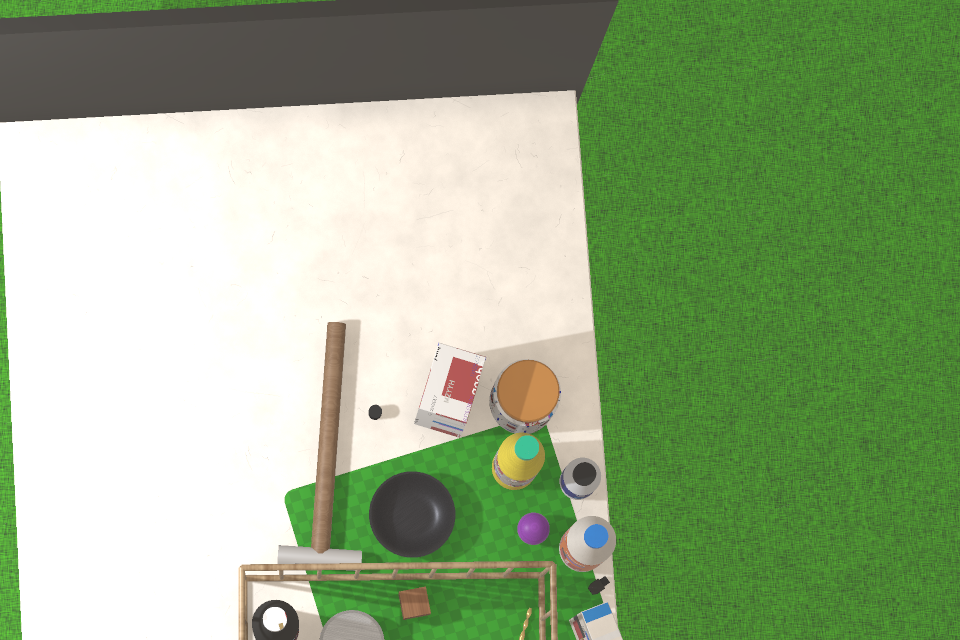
**Question:** In this image, which is closer: pixel <913, 40> or the ball at pixel <533, 528>?
**Answer:** the ball at pixel <533, 528>

**Question:** Which object, the bottle at pixel <518, 461> or pixel <44, 10>, has more distance to the camera?
**Answer:** pixel <44, 10>

**Question:** Tell me if pixel <402, 598> is beyond 8 m from the camera. Return a boolean.
**Answer:** false

